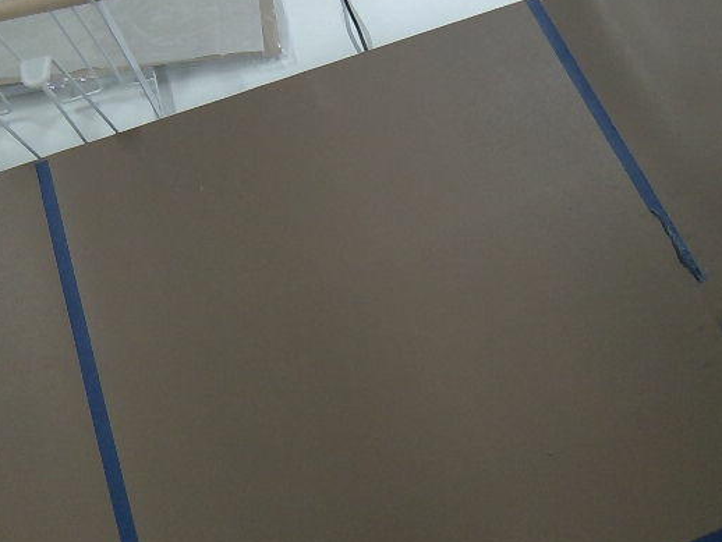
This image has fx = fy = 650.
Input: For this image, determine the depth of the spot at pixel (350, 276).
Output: 44.9 centimeters.
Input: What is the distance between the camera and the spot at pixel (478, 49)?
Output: 50.5 centimeters.
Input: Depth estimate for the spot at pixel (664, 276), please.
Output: 44.7 centimeters.
